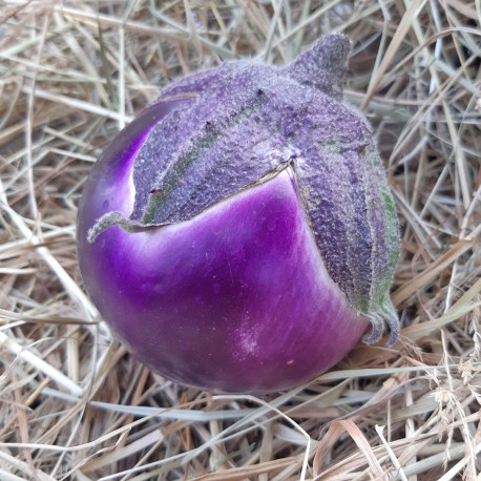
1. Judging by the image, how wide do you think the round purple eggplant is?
9.7 centimetres
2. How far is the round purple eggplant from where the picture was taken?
27.4 centimetres
